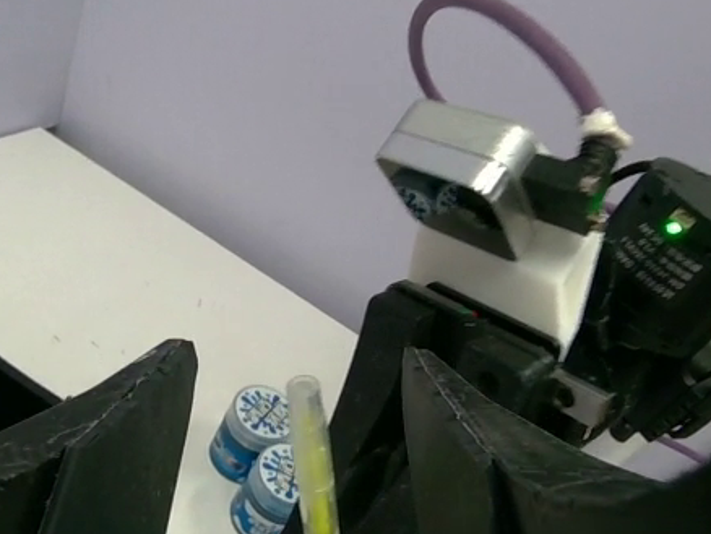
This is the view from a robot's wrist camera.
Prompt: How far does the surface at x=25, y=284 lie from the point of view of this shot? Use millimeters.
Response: 648 millimeters

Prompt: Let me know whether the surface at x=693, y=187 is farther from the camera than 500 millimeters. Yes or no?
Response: No

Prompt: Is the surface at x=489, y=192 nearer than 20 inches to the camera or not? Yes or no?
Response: Yes

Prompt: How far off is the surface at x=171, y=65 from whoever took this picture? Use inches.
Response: 32.5 inches

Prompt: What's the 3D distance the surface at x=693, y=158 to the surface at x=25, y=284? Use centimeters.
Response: 70.6 centimeters

